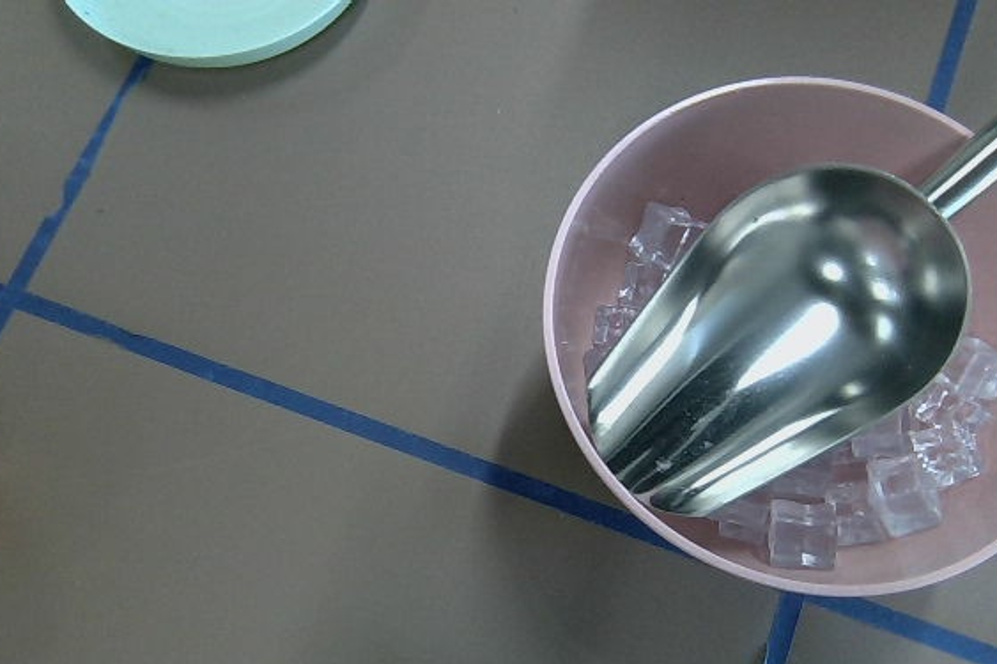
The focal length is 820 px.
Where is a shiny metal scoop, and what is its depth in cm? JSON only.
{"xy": [813, 310], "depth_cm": 31.4}
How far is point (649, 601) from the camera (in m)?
0.368
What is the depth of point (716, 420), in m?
0.317
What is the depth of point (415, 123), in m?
0.428
